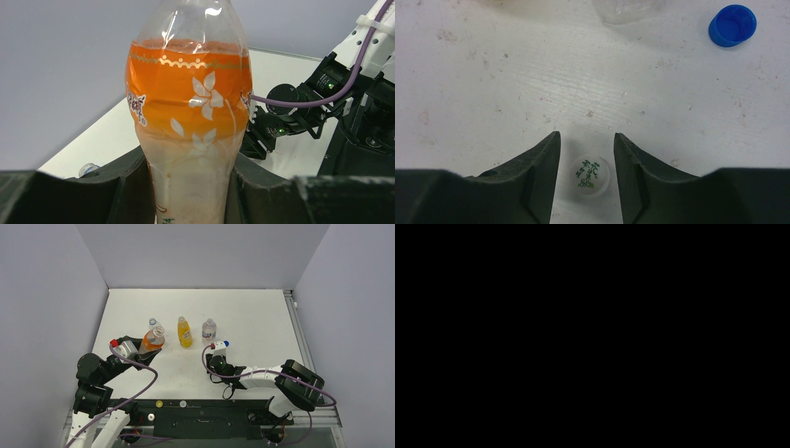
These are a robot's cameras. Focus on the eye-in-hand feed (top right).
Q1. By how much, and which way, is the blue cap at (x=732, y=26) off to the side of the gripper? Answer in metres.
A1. Approximately 0.118 m to the right.

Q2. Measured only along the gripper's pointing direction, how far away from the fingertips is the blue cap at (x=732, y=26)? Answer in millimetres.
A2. About 75 mm, forward only.

